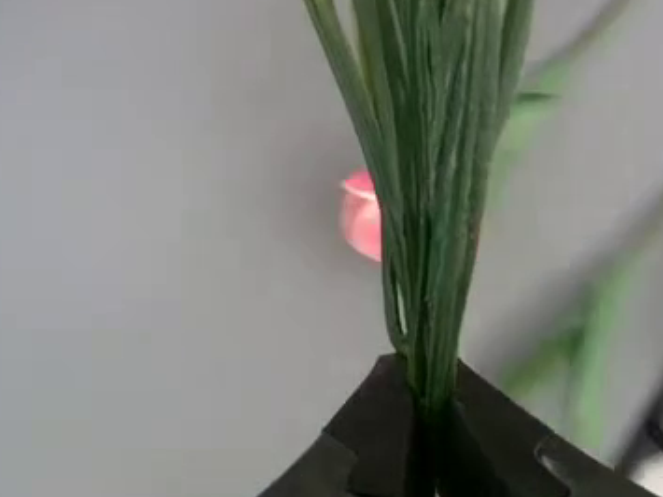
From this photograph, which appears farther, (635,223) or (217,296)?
(635,223)

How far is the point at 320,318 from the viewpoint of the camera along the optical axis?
243mm

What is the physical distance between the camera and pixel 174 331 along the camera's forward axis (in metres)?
0.231

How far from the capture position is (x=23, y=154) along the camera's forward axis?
0.223m

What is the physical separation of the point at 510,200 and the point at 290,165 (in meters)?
0.099

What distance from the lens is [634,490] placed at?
58 millimetres

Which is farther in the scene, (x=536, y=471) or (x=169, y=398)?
(x=169, y=398)

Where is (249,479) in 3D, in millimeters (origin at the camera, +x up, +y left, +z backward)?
(-89, 32, -230)

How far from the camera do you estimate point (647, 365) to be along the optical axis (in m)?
0.273

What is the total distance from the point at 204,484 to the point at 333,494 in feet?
0.610

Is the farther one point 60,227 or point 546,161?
point 546,161

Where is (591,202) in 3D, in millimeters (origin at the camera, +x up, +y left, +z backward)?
(21, -121, -276)

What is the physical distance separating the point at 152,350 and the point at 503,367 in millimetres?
145

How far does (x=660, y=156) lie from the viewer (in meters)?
0.287

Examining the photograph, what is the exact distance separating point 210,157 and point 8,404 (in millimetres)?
115

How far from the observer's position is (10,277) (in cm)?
21.7

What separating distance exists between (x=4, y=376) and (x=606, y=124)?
10.79 inches

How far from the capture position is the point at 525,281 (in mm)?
265

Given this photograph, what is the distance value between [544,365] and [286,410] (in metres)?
0.115

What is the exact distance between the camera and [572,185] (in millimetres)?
275

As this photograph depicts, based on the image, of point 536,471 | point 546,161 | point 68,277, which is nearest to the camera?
point 536,471

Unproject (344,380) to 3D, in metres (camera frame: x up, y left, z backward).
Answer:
(-0.053, -0.005, -0.243)

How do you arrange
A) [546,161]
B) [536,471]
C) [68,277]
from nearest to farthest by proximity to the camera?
[536,471], [68,277], [546,161]
